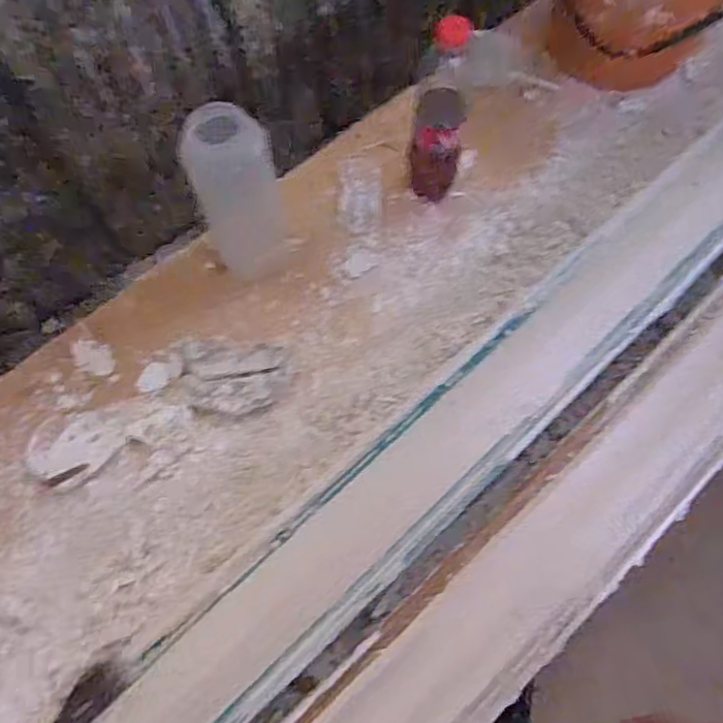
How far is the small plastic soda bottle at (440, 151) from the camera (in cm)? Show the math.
Opposite edges: (444, 87), (426, 201)
Actual span: about 13.5 cm
Span in pixels = sqrt((444 - 426)^2 + (201 - 87)^2) = 115 px
Focal length: about 610 px
Depth = focal length * actual span / span in pixels = 610 * 13.5 / 115 = 71.6 cm
